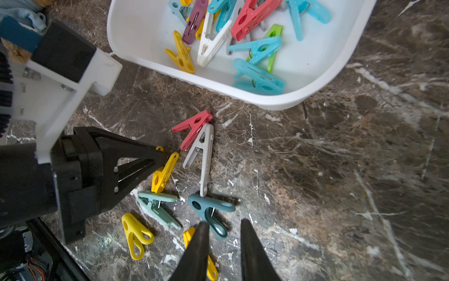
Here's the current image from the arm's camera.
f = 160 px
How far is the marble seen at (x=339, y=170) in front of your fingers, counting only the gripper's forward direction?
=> roughly 5.6 cm
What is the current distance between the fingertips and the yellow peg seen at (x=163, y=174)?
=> roughly 13.2 cm
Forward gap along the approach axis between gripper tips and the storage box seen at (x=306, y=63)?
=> roughly 11.2 cm
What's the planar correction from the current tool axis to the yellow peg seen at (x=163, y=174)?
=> 7.9 cm left, 3.9 cm down
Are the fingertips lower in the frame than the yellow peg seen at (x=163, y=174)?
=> yes
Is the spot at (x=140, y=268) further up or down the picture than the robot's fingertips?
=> down
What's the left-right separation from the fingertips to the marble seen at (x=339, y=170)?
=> 10.6 cm right
